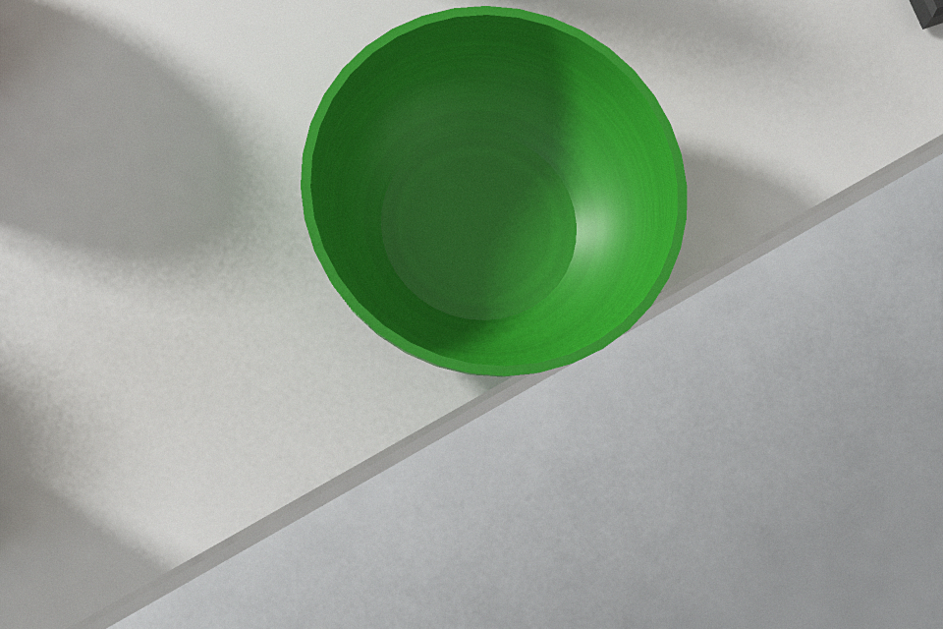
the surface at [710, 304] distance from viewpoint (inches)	55.7
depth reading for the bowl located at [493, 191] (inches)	27.7
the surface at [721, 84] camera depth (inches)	28.7
